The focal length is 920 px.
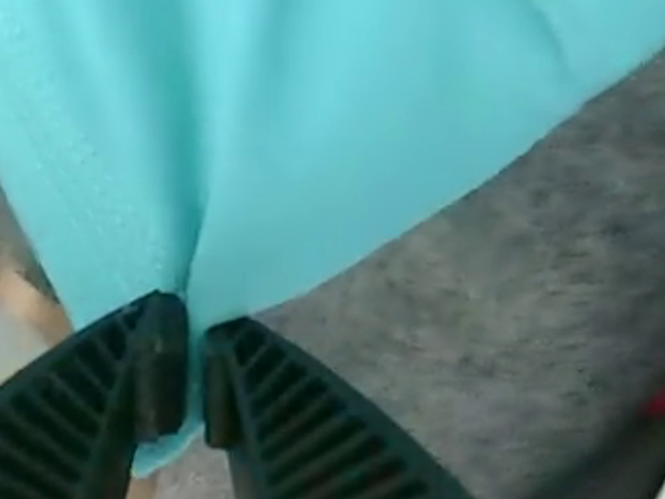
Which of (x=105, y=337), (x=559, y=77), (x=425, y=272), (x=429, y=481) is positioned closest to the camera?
(x=429, y=481)

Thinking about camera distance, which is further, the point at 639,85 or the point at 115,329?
the point at 639,85

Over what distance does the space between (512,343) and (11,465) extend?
149 mm

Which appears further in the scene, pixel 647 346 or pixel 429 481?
pixel 647 346

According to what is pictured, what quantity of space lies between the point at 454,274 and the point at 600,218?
0.034 meters

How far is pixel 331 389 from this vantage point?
0.113 m

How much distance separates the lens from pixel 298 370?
0.119 meters

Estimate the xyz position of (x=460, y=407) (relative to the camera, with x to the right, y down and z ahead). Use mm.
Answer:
(31, 38, 231)

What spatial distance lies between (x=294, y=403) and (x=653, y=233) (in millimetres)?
125

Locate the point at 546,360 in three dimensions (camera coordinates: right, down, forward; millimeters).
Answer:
(50, 26, 226)

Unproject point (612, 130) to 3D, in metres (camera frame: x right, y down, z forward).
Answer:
(0.059, -0.025, 0.199)

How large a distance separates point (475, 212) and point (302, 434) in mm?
108

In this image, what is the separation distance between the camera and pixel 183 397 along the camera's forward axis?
0.128 meters

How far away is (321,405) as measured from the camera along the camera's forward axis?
0.111m

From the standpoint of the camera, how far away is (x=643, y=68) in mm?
192

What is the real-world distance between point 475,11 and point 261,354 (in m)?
0.083

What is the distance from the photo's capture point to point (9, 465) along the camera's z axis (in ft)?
0.311

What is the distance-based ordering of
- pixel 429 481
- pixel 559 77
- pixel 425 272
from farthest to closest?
pixel 425 272 > pixel 559 77 > pixel 429 481

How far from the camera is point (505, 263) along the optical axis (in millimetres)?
212

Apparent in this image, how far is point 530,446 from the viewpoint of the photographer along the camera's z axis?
0.783 ft

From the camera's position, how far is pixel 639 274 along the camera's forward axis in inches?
8.52

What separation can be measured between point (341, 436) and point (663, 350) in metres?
0.143

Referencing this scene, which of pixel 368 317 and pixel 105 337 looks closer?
pixel 105 337
